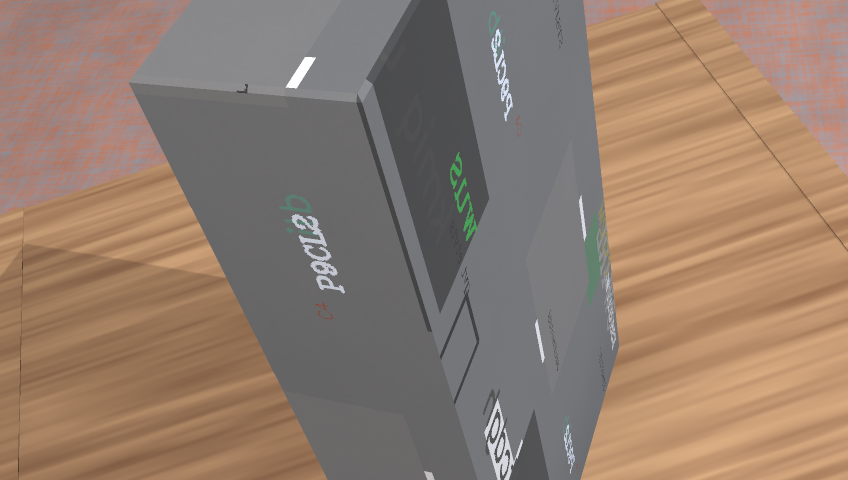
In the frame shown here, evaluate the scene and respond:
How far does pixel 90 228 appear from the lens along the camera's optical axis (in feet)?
1.31

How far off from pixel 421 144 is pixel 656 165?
0.23 m

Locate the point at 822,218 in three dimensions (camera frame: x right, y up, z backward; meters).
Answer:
(0.125, 0.007, -0.335)

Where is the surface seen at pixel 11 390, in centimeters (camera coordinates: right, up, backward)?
(-13.6, -4.9, -35.2)

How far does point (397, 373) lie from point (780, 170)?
0.702 ft

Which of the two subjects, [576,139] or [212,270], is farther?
[212,270]

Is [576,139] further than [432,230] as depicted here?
Yes

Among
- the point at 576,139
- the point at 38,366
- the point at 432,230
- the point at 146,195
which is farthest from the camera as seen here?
the point at 146,195

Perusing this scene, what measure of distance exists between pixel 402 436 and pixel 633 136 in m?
0.21

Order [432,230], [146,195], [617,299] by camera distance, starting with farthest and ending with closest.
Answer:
[146,195], [617,299], [432,230]

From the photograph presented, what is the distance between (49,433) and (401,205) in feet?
0.75

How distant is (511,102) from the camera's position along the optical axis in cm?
19.2

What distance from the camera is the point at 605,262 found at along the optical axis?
283mm

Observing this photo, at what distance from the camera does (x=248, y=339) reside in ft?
1.14

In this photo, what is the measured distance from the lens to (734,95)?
380 mm

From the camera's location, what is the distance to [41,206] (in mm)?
415

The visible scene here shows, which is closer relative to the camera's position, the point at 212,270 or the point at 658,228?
the point at 658,228

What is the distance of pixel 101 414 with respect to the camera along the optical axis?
33.8cm

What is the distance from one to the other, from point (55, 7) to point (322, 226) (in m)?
1.10

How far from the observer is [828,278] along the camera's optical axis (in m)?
0.32

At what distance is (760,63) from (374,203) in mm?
790

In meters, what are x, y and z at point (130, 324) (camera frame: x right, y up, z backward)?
(-0.099, -0.029, -0.362)

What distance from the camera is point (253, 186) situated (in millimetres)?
157
